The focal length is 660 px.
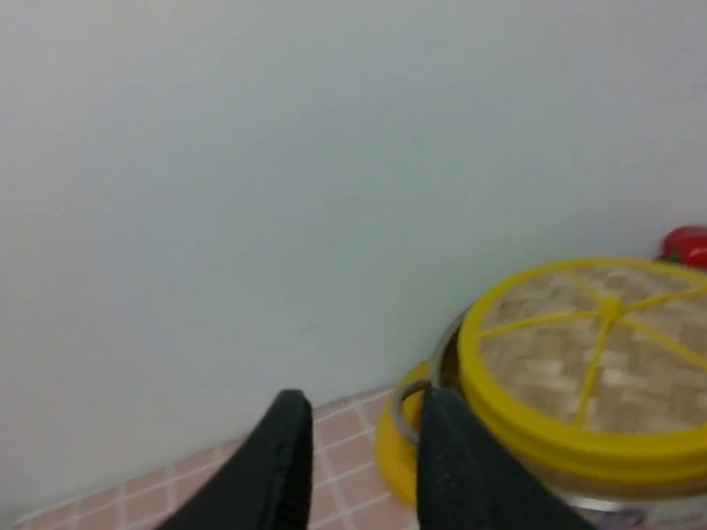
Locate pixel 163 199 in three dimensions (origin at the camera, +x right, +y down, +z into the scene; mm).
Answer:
(-141, -49, 496)

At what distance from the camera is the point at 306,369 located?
23.83 inches

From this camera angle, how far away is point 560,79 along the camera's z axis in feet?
1.756

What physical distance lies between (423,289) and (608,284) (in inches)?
6.15

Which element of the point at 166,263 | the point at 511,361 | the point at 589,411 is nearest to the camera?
the point at 589,411

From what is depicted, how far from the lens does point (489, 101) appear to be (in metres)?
0.527

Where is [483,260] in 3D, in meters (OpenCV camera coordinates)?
(0.117, -0.004, 0.597)

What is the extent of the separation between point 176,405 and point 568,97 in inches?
16.75

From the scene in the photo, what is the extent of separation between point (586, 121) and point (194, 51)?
1.054 feet

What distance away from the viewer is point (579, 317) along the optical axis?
476 mm

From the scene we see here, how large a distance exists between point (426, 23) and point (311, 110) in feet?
0.340

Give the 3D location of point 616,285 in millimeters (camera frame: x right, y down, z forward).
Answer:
(201, 16, 510)

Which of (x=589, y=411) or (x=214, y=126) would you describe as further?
(x=214, y=126)

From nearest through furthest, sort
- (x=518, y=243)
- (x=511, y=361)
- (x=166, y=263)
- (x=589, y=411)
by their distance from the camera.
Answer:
(x=589, y=411) < (x=511, y=361) < (x=166, y=263) < (x=518, y=243)

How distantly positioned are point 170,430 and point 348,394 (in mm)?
166

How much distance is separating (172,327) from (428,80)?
0.286 meters

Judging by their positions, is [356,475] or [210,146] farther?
[356,475]

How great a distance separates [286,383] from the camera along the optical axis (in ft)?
1.996

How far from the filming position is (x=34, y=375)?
1.784 feet

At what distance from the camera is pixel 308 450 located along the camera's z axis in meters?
0.103

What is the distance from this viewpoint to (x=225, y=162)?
19.47 inches

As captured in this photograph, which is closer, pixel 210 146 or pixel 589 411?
pixel 589 411

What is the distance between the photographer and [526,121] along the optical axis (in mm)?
544
